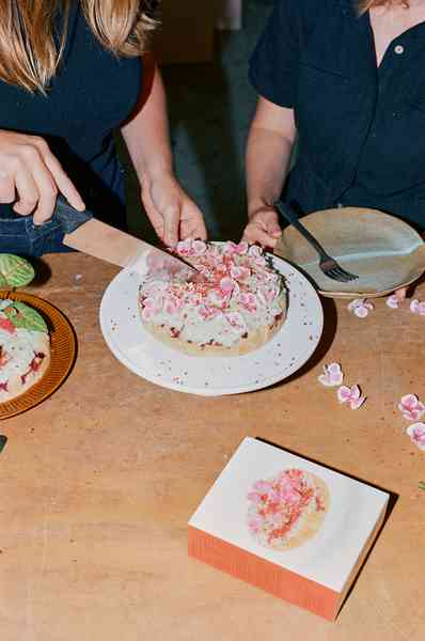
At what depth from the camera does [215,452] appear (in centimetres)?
107

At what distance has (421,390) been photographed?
3.80 feet

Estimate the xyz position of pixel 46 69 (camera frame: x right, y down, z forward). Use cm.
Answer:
(-30, -45, 132)

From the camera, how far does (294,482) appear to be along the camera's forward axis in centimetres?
95

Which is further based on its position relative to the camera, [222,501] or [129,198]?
[129,198]

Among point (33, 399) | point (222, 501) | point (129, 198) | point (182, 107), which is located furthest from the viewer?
point (182, 107)

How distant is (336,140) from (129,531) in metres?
0.97

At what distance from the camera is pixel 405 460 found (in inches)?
41.6

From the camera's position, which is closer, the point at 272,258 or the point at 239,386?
the point at 239,386

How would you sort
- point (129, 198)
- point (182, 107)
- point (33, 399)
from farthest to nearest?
point (182, 107) → point (129, 198) → point (33, 399)

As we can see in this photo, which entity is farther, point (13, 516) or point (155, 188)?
point (155, 188)

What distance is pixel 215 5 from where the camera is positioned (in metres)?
4.10

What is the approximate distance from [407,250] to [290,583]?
2.24 feet

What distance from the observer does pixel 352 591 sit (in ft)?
2.97

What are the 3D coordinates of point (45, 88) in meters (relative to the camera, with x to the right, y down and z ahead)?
(-0.31, -0.43, 1.38)

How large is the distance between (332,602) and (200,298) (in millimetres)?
472

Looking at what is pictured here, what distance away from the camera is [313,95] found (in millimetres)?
1558

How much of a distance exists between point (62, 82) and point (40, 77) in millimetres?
84

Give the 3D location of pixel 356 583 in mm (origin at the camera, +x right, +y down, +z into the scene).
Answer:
(177, 324, 913)

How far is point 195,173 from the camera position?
3.38 m

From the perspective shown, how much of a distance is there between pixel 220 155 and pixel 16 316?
8.20 feet

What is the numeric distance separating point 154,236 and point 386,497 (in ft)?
6.92

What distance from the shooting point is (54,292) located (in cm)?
131
